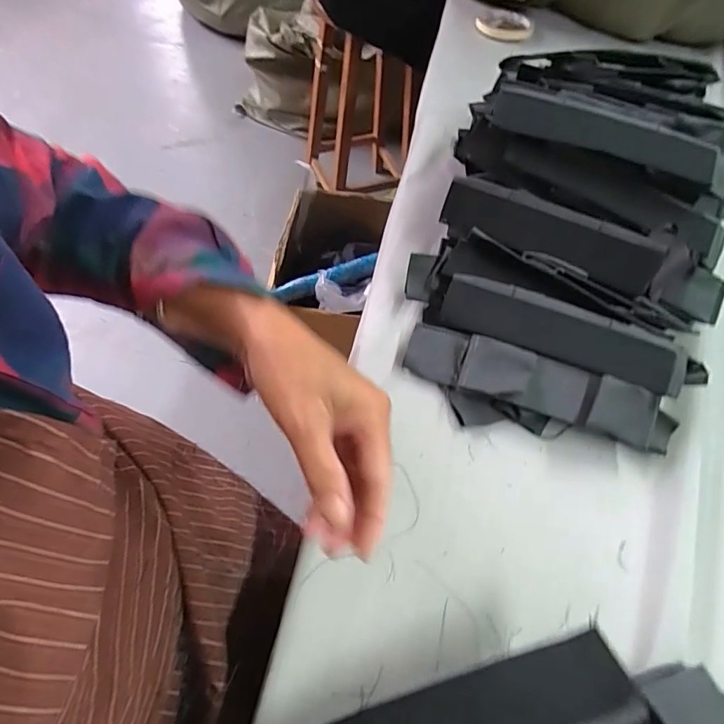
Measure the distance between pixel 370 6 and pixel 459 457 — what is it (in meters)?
0.959

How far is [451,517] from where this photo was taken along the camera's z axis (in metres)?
0.358

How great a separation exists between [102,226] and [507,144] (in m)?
0.324

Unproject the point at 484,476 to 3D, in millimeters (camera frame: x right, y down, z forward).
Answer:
(95, 88, 376)

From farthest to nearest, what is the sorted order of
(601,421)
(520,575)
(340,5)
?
(340,5)
(601,421)
(520,575)

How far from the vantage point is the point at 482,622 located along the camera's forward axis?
0.320m

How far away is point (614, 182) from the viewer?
403 mm

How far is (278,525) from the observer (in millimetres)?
440

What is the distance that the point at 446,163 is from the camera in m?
0.559

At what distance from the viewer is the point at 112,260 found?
30.2 cm

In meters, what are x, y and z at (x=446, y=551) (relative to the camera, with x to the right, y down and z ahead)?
(0.060, 0.134, 0.344)

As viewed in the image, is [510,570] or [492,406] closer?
[510,570]

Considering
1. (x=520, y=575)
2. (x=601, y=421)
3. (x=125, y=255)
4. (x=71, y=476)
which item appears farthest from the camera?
(x=601, y=421)

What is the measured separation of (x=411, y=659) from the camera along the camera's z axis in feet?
1.006

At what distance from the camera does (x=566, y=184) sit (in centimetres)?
40.7

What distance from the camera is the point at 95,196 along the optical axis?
0.300 meters

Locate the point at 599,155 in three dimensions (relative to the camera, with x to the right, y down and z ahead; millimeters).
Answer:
(197, -171, 403)

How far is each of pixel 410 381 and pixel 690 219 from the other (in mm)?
271

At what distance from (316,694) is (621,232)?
1.338 feet

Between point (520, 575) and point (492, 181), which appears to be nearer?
point (520, 575)

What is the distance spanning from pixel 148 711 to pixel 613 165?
1.714 feet

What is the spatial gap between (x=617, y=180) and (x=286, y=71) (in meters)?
1.545

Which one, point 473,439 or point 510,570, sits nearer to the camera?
point 510,570
